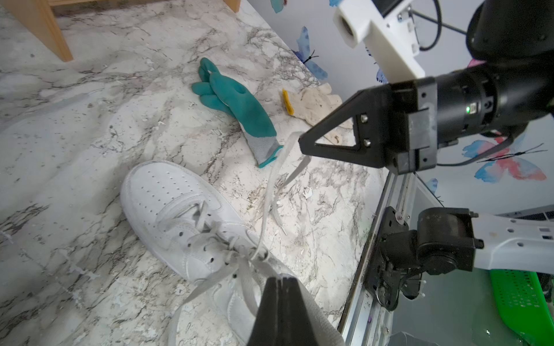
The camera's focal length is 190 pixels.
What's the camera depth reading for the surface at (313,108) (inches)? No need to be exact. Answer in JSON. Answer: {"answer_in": 18}
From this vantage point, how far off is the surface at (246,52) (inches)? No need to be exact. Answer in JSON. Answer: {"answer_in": 18}
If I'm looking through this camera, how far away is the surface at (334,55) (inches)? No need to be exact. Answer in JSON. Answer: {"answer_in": 22}
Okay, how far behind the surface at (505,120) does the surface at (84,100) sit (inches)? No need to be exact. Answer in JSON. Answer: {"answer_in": 5}
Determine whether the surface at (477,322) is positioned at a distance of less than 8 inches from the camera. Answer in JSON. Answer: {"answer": false}
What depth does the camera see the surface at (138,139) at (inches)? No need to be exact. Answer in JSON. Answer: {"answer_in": 11}
